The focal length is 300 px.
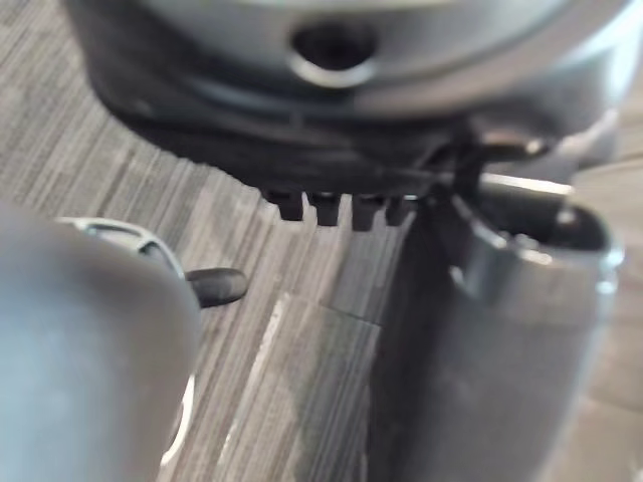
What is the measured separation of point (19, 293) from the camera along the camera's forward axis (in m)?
0.07

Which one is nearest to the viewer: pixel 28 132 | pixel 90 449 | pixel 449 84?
pixel 449 84

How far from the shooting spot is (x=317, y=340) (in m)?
0.64

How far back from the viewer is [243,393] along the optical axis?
1.933ft

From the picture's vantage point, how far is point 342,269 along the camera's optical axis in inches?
25.95

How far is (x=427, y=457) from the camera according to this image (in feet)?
0.17

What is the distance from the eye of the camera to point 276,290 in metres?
0.61

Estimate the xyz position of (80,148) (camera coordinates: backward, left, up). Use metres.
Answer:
(-0.523, 0.445, 0.192)

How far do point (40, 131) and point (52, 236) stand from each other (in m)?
0.64

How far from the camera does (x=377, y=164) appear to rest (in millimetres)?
56

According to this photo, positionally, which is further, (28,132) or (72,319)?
(28,132)

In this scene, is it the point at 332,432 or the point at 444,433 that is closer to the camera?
the point at 444,433

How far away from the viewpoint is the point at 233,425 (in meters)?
0.58

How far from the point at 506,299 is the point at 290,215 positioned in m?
0.09

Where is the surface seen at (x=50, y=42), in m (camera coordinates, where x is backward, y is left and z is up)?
(-0.517, 0.508, 0.385)

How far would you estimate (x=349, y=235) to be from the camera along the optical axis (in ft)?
2.18

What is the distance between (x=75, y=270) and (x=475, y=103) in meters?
0.10

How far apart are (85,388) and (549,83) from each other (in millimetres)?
107

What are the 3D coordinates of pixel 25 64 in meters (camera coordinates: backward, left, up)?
(-0.504, 0.542, 0.339)

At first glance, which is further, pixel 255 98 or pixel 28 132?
pixel 28 132

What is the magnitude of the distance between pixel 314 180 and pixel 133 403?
2.90 inches

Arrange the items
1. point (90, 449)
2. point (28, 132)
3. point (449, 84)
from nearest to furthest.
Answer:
1. point (449, 84)
2. point (90, 449)
3. point (28, 132)

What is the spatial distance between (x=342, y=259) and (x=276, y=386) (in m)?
0.29
